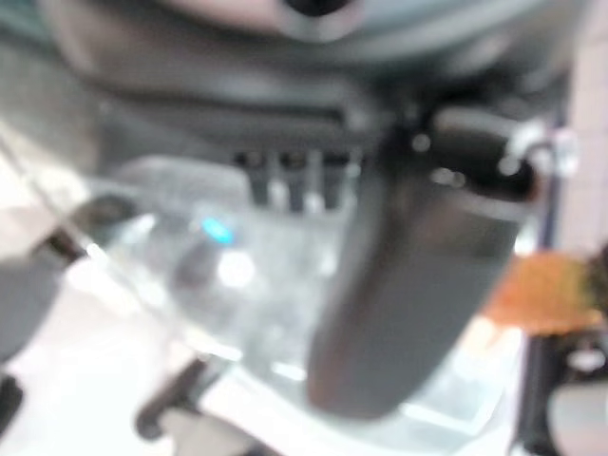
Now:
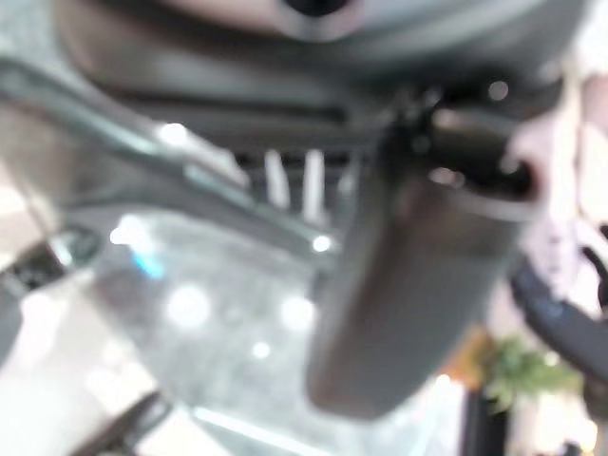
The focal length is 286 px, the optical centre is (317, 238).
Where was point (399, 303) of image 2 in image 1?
on the gripper
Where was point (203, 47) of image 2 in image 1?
on the gripper
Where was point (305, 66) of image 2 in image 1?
on the gripper
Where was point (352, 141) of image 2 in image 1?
on the gripper
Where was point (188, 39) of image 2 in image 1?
on the gripper
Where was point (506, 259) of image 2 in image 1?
on the gripper
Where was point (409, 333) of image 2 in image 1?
on the gripper
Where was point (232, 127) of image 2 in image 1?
on the gripper
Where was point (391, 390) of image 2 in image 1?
on the gripper
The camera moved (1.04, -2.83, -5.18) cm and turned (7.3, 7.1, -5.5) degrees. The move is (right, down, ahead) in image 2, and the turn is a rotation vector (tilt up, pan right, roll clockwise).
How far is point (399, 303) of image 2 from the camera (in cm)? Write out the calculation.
In image 1: it moves with the camera, so can't triangulate
Estimated depth ≈ 6.2 cm
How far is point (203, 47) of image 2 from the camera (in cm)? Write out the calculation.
In image 1: it moves with the camera, so can't triangulate
Estimated depth ≈ 4.6 cm
